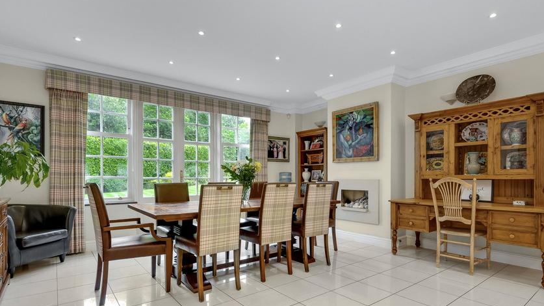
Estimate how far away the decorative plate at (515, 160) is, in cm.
346.7
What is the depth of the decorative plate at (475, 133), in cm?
385.7
